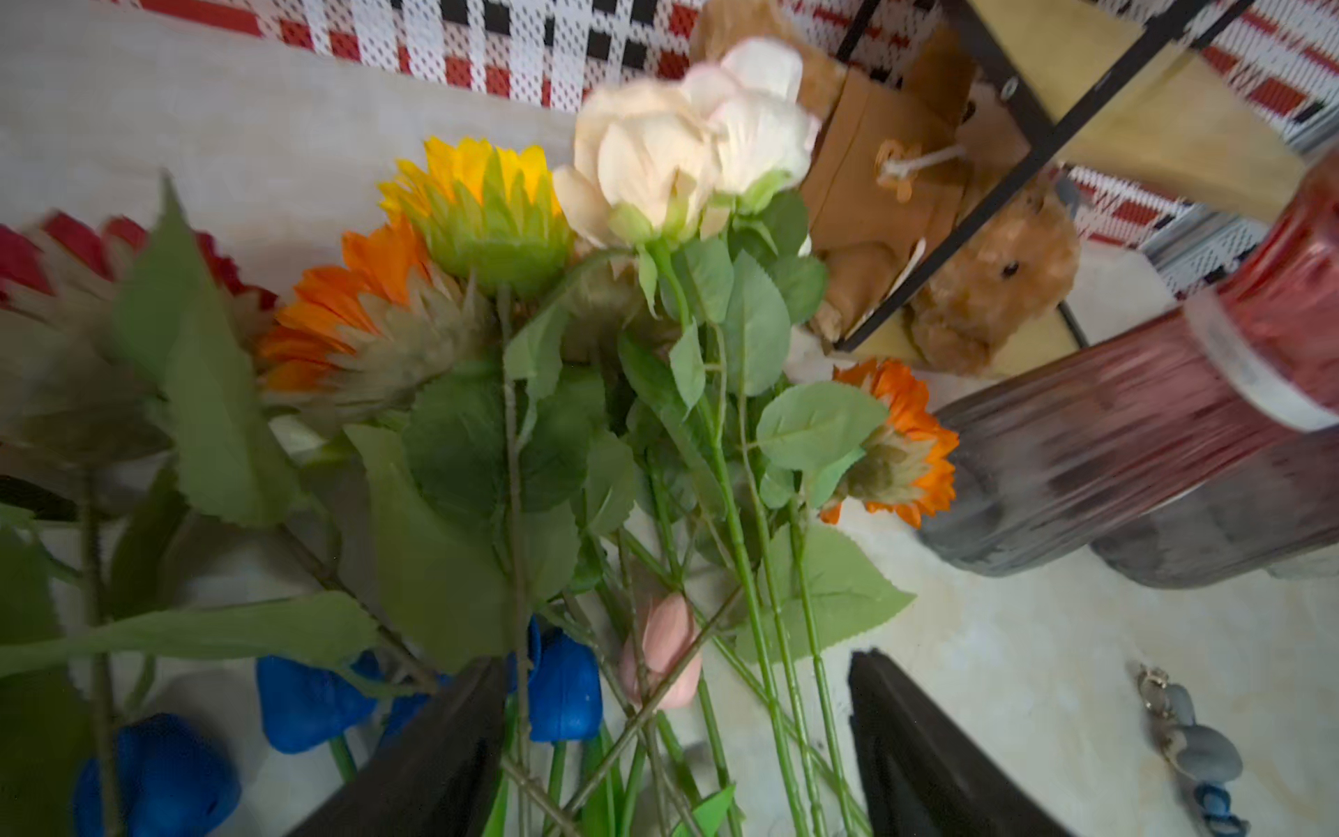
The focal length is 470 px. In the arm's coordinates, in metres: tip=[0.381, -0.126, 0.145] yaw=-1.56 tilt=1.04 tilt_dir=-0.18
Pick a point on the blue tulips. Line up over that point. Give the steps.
Blue tulips: at (566, 689)
Spot straight below the gripper: (591, 695)
Error right in the picture: about -0.010 m
Error up in the picture: about 0.002 m
Picture right, in the arm's axes = (cos(yaw), sin(yaw)) = (cos(-1.56), sin(-1.56)) = (0.011, -1.000)
Picture up, in the arm's axes = (-sin(yaw), cos(yaw)) = (1.000, 0.011)
Move = error right * picture right + error up * picture up = -0.010 * (0.011, -1.000) + 0.002 * (1.000, 0.011) = (0.002, 0.010) m
New position = tip + move = (0.381, -0.126) + (0.002, 0.010) = (0.383, -0.116) m
Length of the move = sqrt(0.002^2 + 0.010^2) = 0.010 m
Lined up already (within 0.02 m)? 0.010 < 0.02, so yes
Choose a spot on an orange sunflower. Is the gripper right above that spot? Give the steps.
Orange sunflower: at (362, 312)
Spot straight below the gripper: (591, 695)
Error right in the picture: about -0.101 m
Error up in the picture: about 0.111 m
Picture right, in the arm's axes = (cos(yaw), sin(yaw)) = (cos(-1.56), sin(-1.56)) = (0.011, -1.000)
Picture up, in the arm's axes = (-sin(yaw), cos(yaw)) = (1.000, 0.011)
Move = error right * picture right + error up * picture up = -0.101 * (0.011, -1.000) + 0.111 * (1.000, 0.011) = (0.110, 0.102) m
New position = tip + move = (0.381, -0.126) + (0.110, 0.102) = (0.491, -0.024) m
Length of the move = sqrt(0.110^2 + 0.102^2) = 0.150 m
Lined up (within 0.02 m)? 0.150 >= 0.02, so no
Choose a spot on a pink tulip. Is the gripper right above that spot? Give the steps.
Pink tulip: at (663, 648)
Spot straight below the gripper: (591, 695)
Error right in the picture: about 0.028 m
Error up in the picture: about 0.017 m
Picture right, in the arm's axes = (cos(yaw), sin(yaw)) = (cos(-1.56), sin(-1.56)) = (0.011, -1.000)
Picture up, in the arm's axes = (-sin(yaw), cos(yaw)) = (1.000, 0.011)
Move = error right * picture right + error up * picture up = 0.028 * (0.011, -1.000) + 0.017 * (1.000, 0.011) = (0.017, -0.028) m
New position = tip + move = (0.381, -0.126) + (0.017, -0.028) = (0.398, -0.154) m
Length of the move = sqrt(0.017^2 + (-0.028)^2) = 0.033 m
Lined up (within 0.02 m)? 0.033 >= 0.02, so no
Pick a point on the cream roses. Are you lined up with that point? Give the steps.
Cream roses: at (689, 144)
Spot straight below the gripper: (591, 695)
Error right in the picture: about 0.006 m
Error up in the picture: about 0.178 m
Picture right, in the arm's axes = (cos(yaw), sin(yaw)) = (cos(-1.56), sin(-1.56)) = (0.011, -1.000)
Picture up, in the arm's axes = (-sin(yaw), cos(yaw)) = (1.000, 0.011)
Move = error right * picture right + error up * picture up = 0.006 * (0.011, -1.000) + 0.178 * (1.000, 0.011) = (0.178, -0.004) m
New position = tip + move = (0.381, -0.126) + (0.178, -0.004) = (0.559, -0.130) m
Length of the move = sqrt(0.178^2 + (-0.004)^2) = 0.178 m
Lined up (within 0.02 m)? 0.178 >= 0.02, so no
